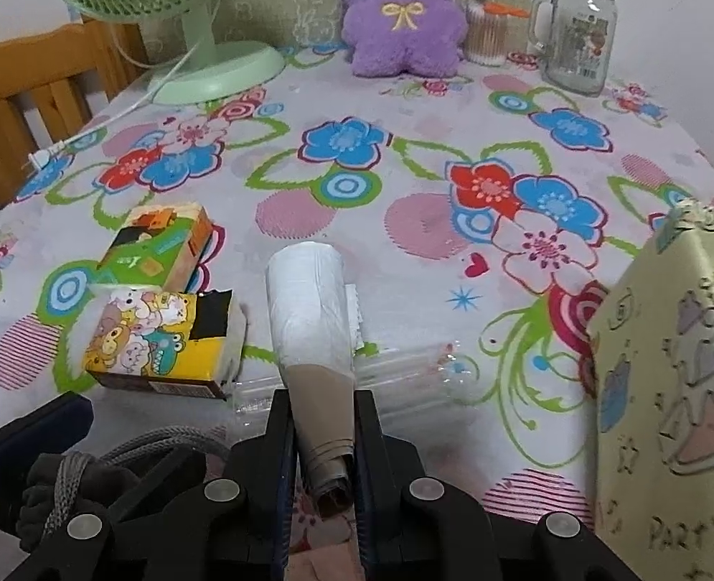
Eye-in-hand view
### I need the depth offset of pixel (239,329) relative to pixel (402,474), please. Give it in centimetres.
It's 12.1 centimeters farther away.

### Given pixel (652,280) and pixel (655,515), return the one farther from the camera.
Pixel (652,280) lies farther out.

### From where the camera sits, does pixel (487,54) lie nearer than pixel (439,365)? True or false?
False

